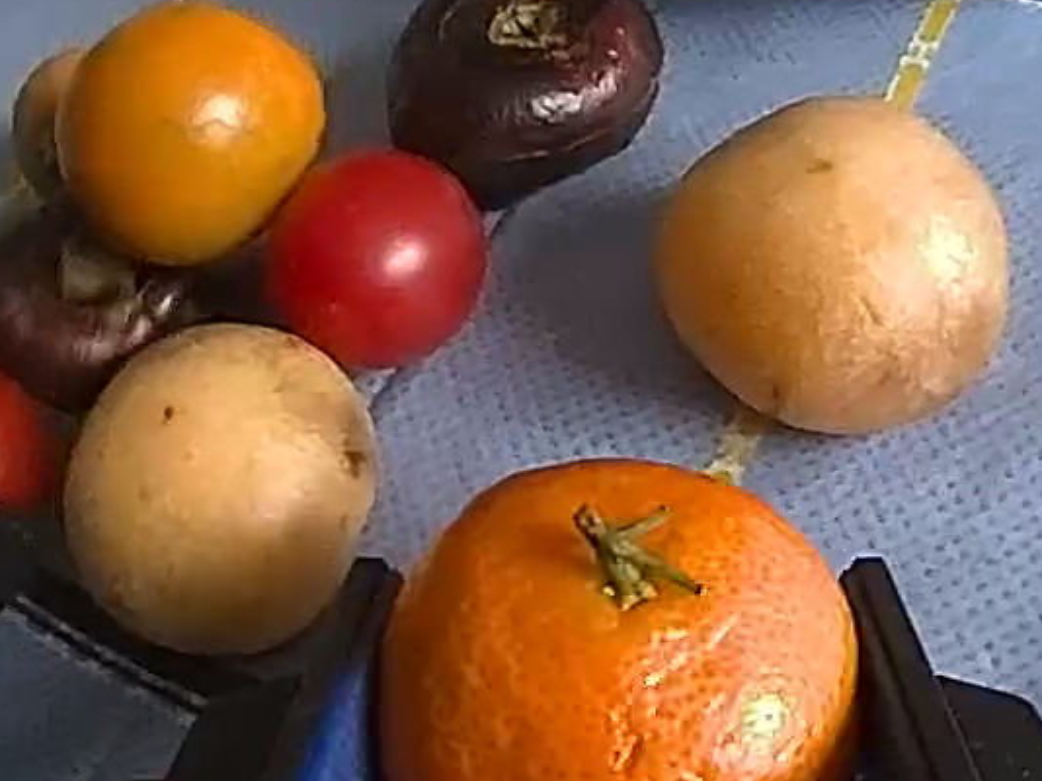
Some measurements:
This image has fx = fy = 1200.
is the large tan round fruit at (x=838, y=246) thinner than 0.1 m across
Yes
